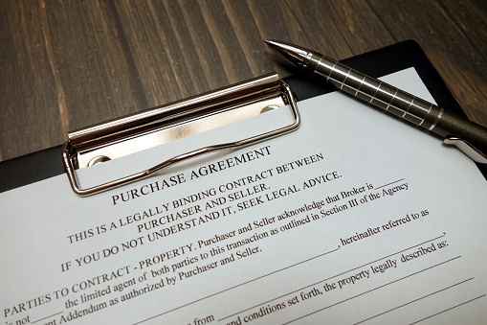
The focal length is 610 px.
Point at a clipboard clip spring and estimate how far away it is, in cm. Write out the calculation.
Location: (177, 127)
Endpoints: (64, 162), (292, 93)
Size in pixels = √((292 - 64)² + (162 - 93)²) = 238 px
Actual size ≈ 9.9 cm
Distance from the camera = focal length × actual size / size in pixels = 610 × 9.9 / 238 = 25.4 cm
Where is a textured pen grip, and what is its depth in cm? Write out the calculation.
Location: (377, 92)
Endpoints: (309, 60), (444, 134)
Size in pixels = √((444 - 309)² + (134 - 60)²) = 154 px
Actual size ≈ 6.4 cm
Distance from the camera = focal length × actual size / size in pixels = 610 × 6.4 / 154 = 25.4 cm
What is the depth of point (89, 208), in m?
0.241
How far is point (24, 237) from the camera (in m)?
0.237
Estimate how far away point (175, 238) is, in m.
0.237
